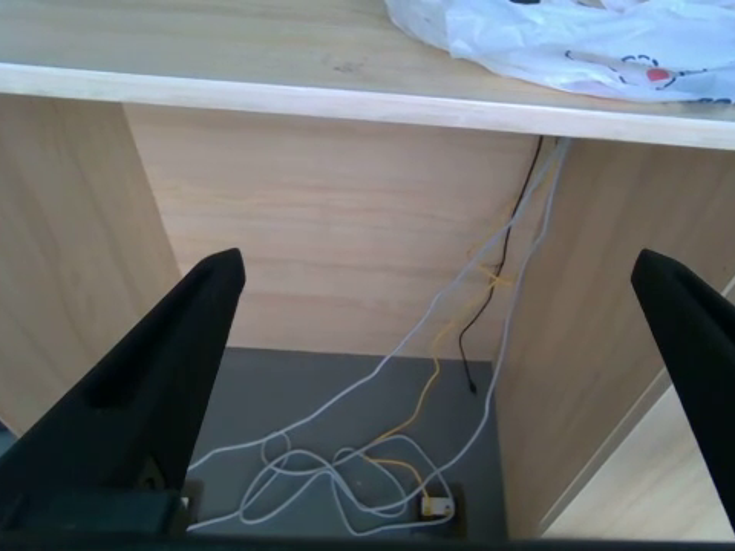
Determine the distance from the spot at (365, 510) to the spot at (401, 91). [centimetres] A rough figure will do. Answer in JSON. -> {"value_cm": 89}
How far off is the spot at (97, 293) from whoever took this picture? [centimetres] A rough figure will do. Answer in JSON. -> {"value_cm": 76}
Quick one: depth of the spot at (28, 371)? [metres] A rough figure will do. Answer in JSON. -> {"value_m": 0.65}
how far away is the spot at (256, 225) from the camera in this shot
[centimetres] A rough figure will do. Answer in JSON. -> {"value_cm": 93}
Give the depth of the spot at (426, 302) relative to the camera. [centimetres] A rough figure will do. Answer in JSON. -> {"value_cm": 105}
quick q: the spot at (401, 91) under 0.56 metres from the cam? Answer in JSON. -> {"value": true}
